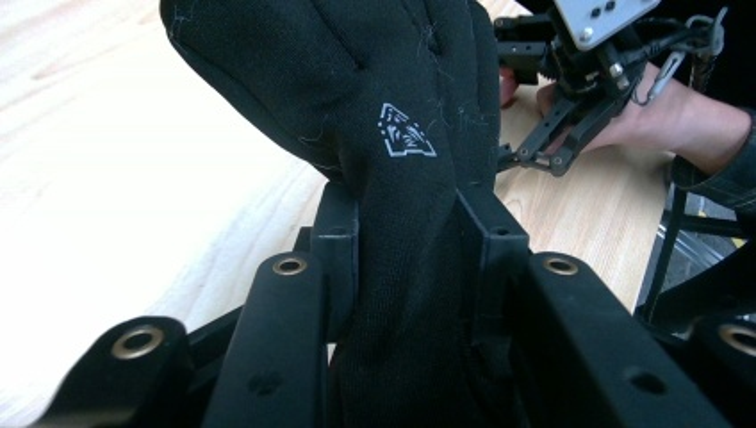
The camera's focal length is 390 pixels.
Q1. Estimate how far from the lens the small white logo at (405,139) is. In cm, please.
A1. 9.5 centimeters

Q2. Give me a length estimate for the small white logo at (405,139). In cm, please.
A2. 1.5 centimeters

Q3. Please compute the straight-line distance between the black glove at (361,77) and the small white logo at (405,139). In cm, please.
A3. 2.0 centimeters

